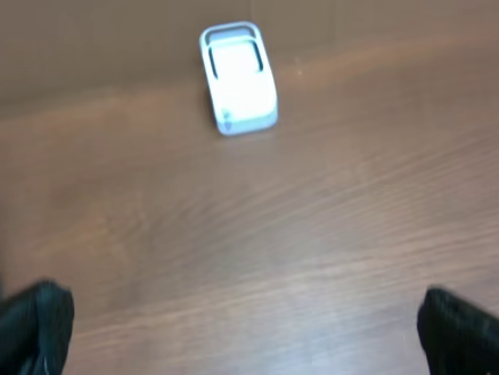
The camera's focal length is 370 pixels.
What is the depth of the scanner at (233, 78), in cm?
52.1
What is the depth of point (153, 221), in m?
0.461
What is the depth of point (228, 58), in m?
0.523
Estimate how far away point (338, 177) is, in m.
0.487
